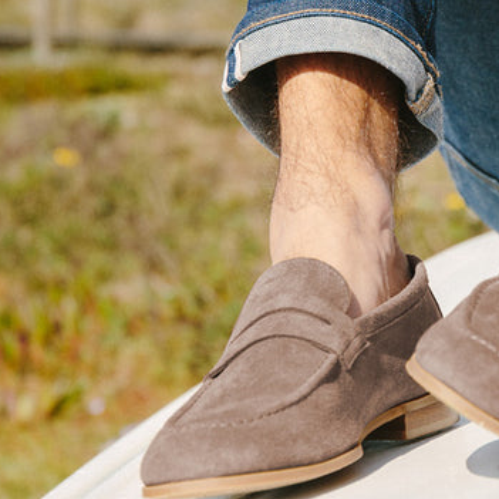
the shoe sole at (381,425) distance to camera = 118.7 centimeters.
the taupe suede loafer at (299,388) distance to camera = 108.9 centimeters.
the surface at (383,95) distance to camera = 122.1 centimeters.
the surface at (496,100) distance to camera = 149.3 centimeters.
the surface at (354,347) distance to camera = 113.1 centimeters.
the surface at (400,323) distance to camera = 117.7 centimeters.
